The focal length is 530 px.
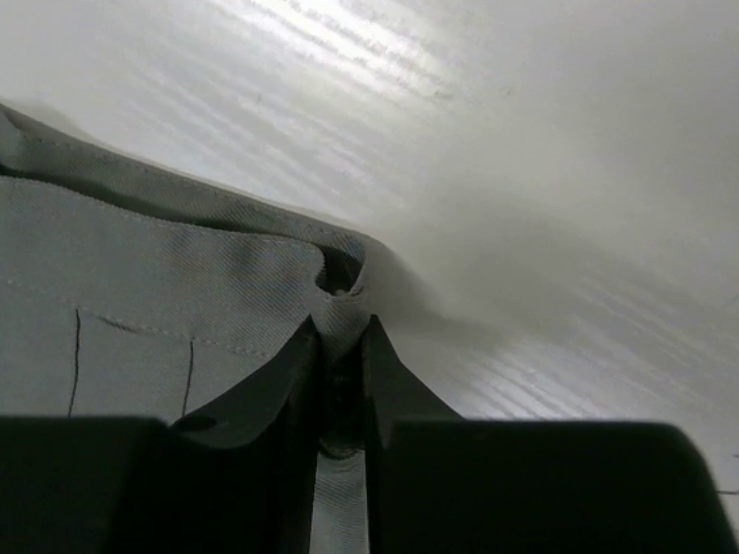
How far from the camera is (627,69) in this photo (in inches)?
4.55

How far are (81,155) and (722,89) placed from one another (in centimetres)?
16.5

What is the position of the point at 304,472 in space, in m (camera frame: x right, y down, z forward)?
(-0.012, 0.037, 0.101)

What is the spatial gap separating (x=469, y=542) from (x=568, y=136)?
0.11m

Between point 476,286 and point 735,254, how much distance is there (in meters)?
0.06

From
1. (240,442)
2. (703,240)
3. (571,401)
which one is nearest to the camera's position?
(240,442)

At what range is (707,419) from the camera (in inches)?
5.42

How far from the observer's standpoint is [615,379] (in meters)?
0.14

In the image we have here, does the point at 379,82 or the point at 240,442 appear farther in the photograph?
the point at 379,82

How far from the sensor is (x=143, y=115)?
0.15 meters

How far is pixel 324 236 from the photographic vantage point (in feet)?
0.47

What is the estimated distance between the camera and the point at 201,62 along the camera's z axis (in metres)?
0.14

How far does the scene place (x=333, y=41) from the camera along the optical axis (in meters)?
0.13

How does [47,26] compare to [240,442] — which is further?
[47,26]

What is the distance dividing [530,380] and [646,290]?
0.126 ft

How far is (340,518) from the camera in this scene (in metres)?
0.17

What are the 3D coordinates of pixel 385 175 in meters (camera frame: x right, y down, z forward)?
(0.004, -0.026, 0.138)

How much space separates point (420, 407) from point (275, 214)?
0.261 ft

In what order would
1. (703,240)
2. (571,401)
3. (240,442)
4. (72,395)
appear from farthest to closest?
(72,395)
(571,401)
(703,240)
(240,442)

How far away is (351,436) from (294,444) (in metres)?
0.05

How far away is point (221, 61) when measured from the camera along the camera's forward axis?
139 millimetres

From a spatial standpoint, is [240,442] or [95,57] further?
[95,57]

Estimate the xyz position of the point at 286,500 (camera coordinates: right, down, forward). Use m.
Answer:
(-0.013, 0.034, 0.080)
